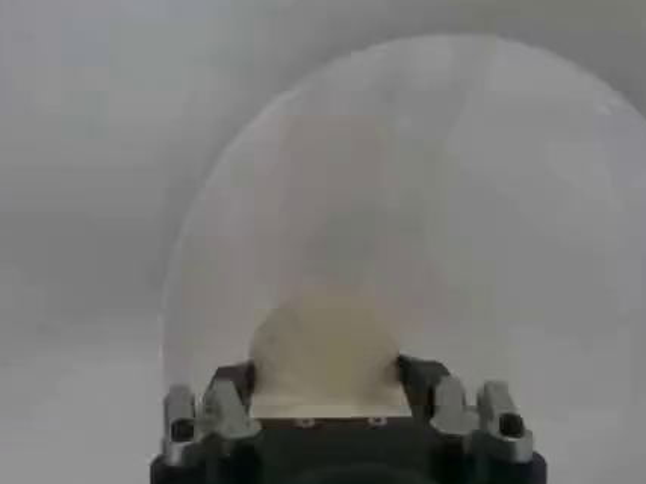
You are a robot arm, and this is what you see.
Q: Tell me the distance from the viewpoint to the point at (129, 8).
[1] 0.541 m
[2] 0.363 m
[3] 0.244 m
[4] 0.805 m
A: 3
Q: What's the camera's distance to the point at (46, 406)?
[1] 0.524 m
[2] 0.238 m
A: 2
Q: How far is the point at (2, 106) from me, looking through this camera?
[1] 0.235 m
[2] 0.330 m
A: 1
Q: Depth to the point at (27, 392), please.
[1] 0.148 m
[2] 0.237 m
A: 2
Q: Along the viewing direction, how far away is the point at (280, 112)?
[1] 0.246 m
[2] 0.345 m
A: 1
